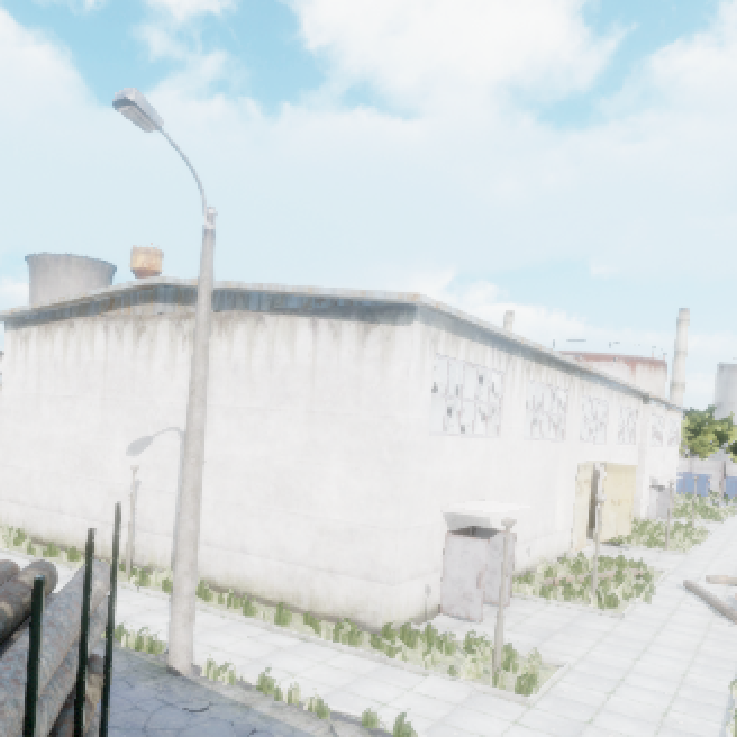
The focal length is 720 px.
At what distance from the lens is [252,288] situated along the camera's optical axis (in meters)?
19.2

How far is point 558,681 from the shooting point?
15.3 meters

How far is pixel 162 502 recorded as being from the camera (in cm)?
2079

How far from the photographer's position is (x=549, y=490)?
29.0 m

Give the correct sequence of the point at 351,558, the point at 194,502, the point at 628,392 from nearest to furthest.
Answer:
the point at 194,502 < the point at 351,558 < the point at 628,392

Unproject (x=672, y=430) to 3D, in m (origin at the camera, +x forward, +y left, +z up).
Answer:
(59.69, -22.71, -5.09)

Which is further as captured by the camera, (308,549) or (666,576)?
(666,576)

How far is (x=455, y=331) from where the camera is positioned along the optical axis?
784 inches

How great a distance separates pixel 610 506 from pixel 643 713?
968 inches

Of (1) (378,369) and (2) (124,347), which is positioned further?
(2) (124,347)

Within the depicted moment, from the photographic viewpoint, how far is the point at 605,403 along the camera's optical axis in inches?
1483

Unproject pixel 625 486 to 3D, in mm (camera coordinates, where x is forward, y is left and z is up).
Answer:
(38742, -12665, -6176)

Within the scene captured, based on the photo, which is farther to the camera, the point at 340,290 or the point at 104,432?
the point at 104,432

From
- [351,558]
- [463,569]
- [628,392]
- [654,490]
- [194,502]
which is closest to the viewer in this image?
[194,502]

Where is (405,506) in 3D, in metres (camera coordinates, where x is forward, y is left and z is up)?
(17.59, -0.81, -3.40)

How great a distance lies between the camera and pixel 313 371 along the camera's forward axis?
18778 mm

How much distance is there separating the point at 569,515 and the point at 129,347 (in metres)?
20.1

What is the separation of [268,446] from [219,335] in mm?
3616

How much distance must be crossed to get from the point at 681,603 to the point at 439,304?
14165mm

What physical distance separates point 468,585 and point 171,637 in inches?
357

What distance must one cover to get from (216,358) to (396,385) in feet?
18.7

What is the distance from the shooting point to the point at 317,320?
1888cm

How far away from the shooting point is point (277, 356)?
19359 mm
